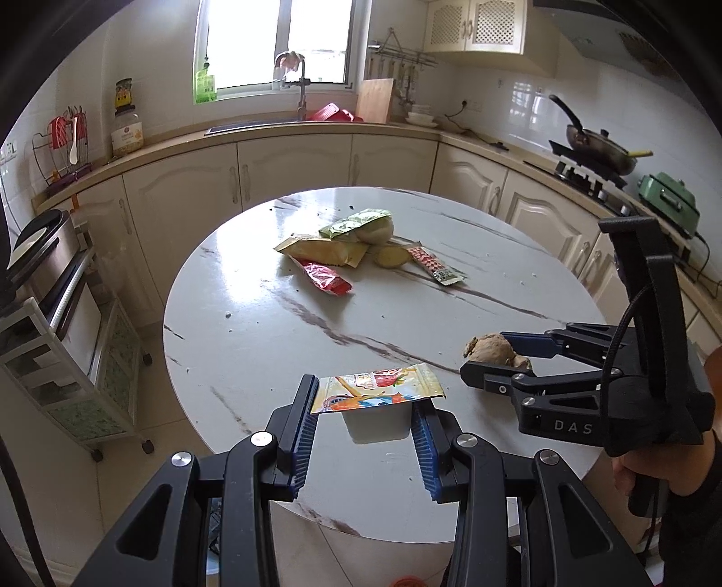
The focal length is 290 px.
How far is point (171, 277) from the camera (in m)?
0.902
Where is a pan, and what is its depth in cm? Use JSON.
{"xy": [580, 143], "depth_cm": 65.3}
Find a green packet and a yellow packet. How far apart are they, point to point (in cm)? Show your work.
Green packet: at (369, 215), depth ≈ 33.0 cm
Yellow packet: at (407, 384), depth ≈ 10.5 cm
Offset in the image plane ≈ 14.8 cm
Depth offset = 33.0 - 10.5 = 22.5 cm
Distance = √(offset in the image plane² + depth offset²) = √(14.8² + 22.5²) = 26.9 cm
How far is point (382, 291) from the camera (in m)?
0.290
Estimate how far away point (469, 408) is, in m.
0.199
